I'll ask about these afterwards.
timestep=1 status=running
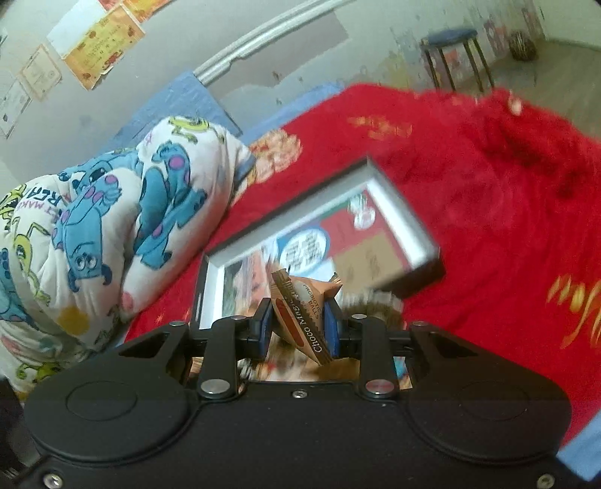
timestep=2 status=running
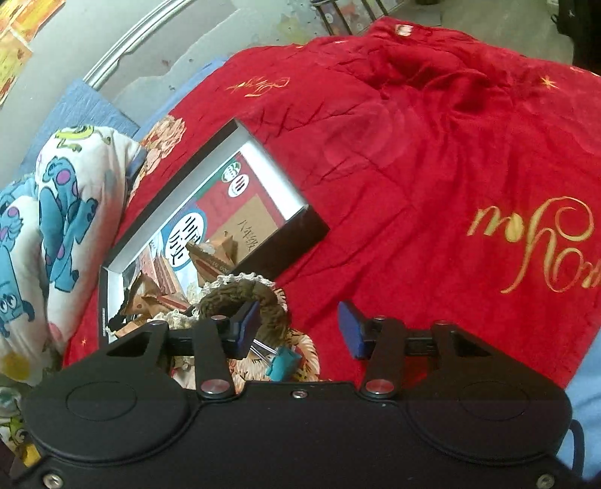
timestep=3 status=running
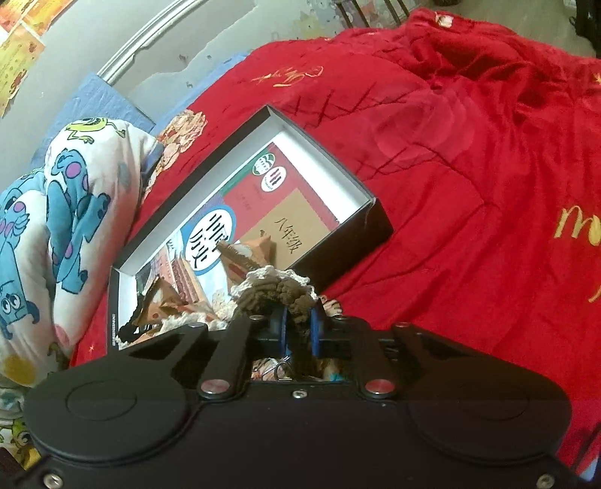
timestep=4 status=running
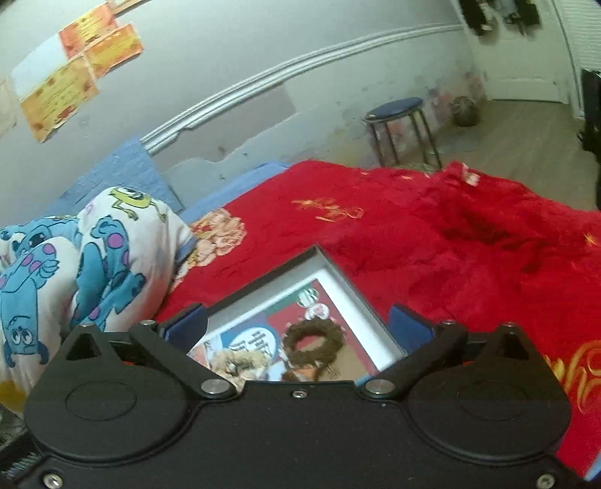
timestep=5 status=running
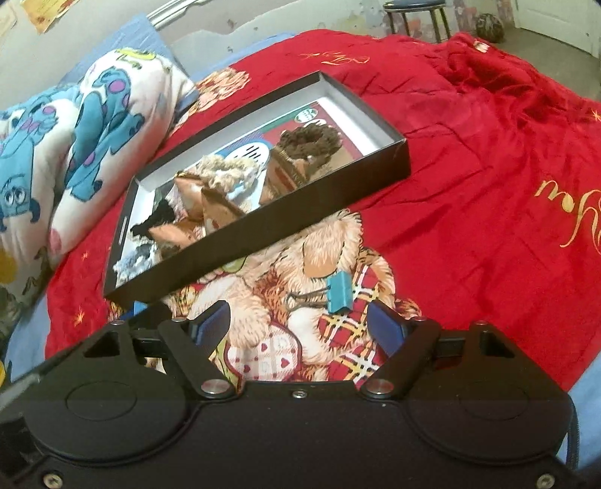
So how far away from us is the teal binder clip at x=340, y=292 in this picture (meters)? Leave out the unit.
0.181
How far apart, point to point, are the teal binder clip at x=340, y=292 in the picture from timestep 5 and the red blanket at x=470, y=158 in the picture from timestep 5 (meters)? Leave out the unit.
0.158
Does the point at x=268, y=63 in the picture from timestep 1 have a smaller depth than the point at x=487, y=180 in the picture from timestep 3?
No
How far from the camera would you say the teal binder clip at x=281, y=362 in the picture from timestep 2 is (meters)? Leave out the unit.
0.173
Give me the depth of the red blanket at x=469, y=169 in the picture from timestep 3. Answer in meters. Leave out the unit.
0.163
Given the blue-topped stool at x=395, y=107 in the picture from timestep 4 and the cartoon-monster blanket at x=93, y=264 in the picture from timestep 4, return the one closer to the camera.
cartoon-monster blanket
